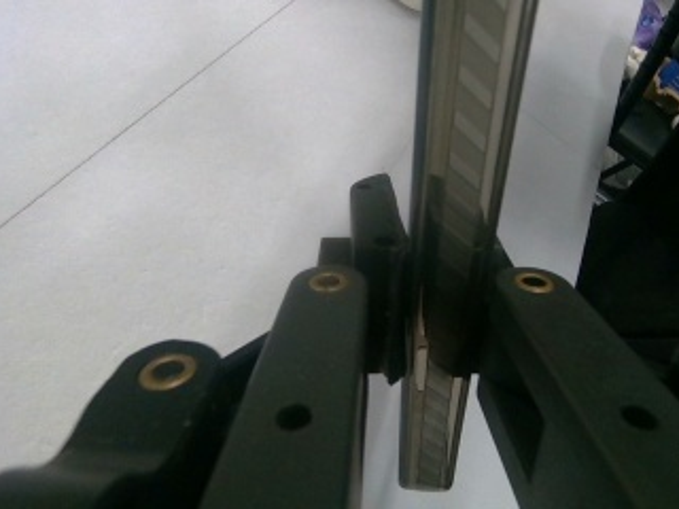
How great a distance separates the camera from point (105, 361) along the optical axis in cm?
14.4

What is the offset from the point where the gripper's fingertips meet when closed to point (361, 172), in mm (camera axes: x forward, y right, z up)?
(100, -2, 32)

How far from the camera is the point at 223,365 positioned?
68 millimetres

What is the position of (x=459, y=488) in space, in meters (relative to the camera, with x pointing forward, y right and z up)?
(0.160, 0.043, -0.083)

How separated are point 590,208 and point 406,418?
0.21 metres

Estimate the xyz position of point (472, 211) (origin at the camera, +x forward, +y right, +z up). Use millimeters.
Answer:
(75, 22, 7)

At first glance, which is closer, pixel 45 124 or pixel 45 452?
pixel 45 452

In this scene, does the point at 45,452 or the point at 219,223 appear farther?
the point at 219,223

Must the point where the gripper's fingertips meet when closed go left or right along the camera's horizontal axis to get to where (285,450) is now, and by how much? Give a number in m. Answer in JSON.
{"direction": "left", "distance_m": 0.019}

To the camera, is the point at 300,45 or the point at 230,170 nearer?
the point at 230,170

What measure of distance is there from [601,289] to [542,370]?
21.2cm

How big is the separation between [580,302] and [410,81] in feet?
0.65

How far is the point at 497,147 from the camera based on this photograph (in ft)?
0.23

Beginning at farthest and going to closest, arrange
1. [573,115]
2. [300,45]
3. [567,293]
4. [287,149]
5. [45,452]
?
[573,115]
[300,45]
[287,149]
[45,452]
[567,293]

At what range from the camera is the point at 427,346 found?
0.296 ft

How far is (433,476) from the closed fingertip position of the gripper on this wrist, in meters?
0.06

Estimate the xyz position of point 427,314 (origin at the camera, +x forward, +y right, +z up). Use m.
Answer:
(0.087, 0.017, -0.012)

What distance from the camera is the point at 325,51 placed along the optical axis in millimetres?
233

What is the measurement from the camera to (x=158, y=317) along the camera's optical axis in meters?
0.15

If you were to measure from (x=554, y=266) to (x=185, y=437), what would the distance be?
0.21 metres

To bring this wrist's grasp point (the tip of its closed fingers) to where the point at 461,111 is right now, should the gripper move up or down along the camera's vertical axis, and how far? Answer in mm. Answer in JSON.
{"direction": "up", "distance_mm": 17}

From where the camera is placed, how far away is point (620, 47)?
35.4cm

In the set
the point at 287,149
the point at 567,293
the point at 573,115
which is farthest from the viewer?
the point at 573,115

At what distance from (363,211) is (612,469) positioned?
0.07m

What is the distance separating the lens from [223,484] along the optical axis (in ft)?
0.15

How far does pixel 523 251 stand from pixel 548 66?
0.16 meters

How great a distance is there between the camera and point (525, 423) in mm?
74
